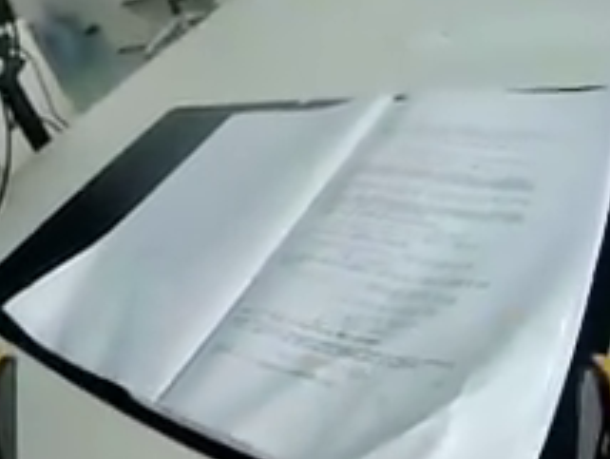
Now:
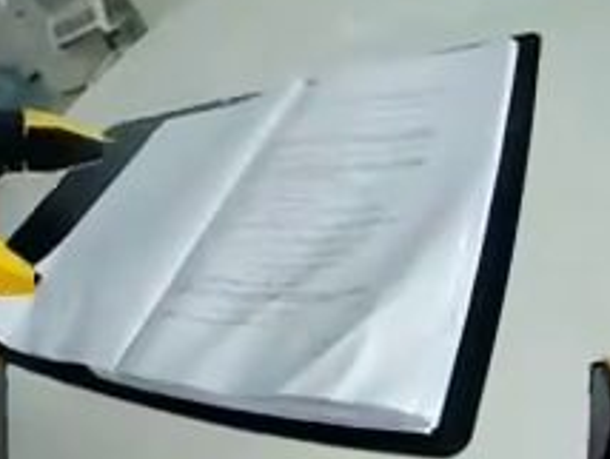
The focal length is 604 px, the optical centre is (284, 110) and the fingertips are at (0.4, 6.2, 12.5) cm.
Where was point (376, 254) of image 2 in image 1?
[464, 322]
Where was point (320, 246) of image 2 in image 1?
[401, 300]
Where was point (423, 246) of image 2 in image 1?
[517, 323]
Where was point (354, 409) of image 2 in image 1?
out of view
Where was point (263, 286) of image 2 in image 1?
[334, 336]
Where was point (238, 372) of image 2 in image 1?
[297, 434]
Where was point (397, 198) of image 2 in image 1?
[490, 258]
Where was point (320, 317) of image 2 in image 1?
[396, 387]
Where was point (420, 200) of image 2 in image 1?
[515, 266]
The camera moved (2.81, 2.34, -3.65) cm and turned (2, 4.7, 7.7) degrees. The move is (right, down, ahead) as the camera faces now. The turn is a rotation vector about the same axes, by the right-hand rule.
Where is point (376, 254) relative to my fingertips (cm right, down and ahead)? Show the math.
Match in image 1: (464, 322)
Lens distortion: too large to triangulate
Estimated depth ≈ 29.7 cm
Right of the camera ≈ 4.6 cm
Down from the camera ≈ 7.3 cm
Offset = (right, down, depth) - fingertips = (4.6, 7.3, 29.7) - (0.4, 6.2, 12.5) = (4.2, 1.1, 17.2) cm
Would the fingertips close on that exact spot? no
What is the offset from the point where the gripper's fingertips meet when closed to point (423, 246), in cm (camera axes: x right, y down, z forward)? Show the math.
Match in image 1: (517, 323)
Lens distortion: too large to triangulate
Estimated depth ≈ 28.3 cm
Right of the camera ≈ 6.7 cm
Down from the camera ≈ 6.6 cm
Offset = (right, down, depth) - fingertips = (6.7, 6.6, 28.3) - (0.4, 6.2, 12.5) = (6.3, 0.4, 15.8) cm
Would the fingertips close on that exact spot? no
